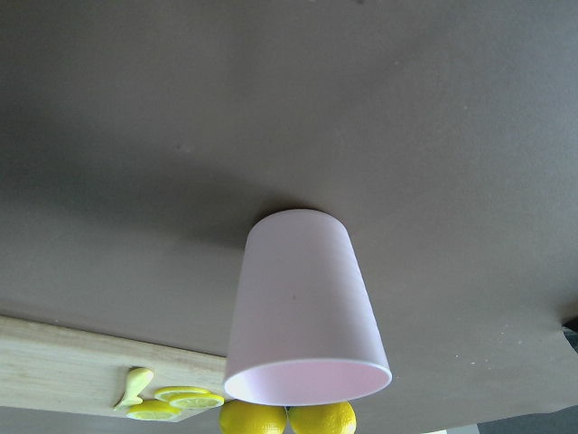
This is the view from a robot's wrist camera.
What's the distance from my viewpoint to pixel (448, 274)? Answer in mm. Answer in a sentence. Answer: The camera is separated from pixel (448, 274) by 276 mm.
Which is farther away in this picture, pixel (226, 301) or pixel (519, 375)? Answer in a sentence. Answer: Comparing pixel (226, 301) with pixel (519, 375), the object at greater depth is pixel (519, 375).
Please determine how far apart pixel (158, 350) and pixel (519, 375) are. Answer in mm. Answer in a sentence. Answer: The direct distance between pixel (158, 350) and pixel (519, 375) works out to 421 mm.
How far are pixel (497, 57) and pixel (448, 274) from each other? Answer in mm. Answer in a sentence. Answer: The actual distance between pixel (497, 57) and pixel (448, 274) is close to 166 mm.
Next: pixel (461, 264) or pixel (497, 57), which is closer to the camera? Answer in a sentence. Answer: Out of pixel (461, 264) and pixel (497, 57), closest to the camera is pixel (497, 57).
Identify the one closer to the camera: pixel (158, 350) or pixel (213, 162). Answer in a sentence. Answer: Of pixel (213, 162) and pixel (158, 350), the one nearer the lens is pixel (213, 162).
